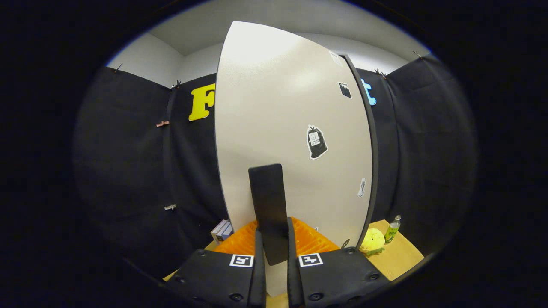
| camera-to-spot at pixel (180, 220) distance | 78 centimetres |
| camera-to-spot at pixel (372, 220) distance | 87 centimetres |
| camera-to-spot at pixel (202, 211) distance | 86 centimetres |
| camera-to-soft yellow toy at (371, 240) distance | 45 centimetres |
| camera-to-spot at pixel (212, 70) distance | 85 centimetres |
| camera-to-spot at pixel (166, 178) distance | 77 centimetres |
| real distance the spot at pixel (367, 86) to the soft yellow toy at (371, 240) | 120 centimetres |
